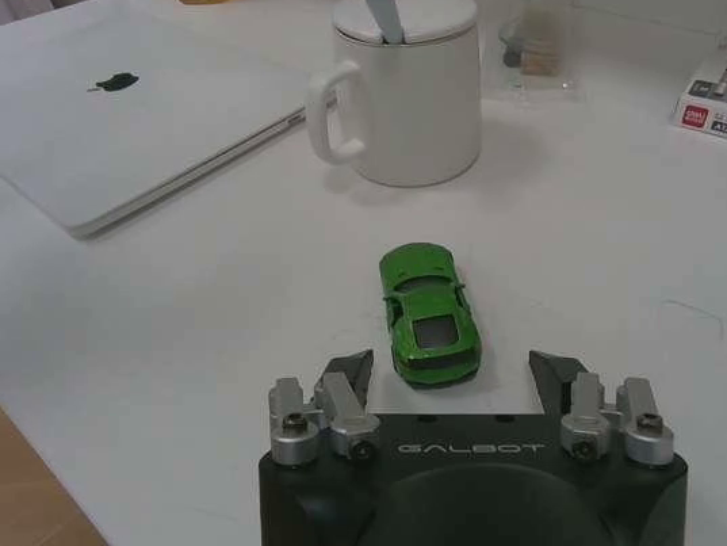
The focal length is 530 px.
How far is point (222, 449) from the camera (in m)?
0.214
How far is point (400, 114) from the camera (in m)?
0.304
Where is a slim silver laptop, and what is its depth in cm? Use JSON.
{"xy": [129, 107], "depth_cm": 40.7}
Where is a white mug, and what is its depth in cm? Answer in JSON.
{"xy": [400, 87], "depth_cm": 29.4}
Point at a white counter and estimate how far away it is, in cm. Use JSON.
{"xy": [636, 243], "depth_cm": 29.6}
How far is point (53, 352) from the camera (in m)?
0.252
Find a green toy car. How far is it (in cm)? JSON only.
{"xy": [431, 312], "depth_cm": 22.6}
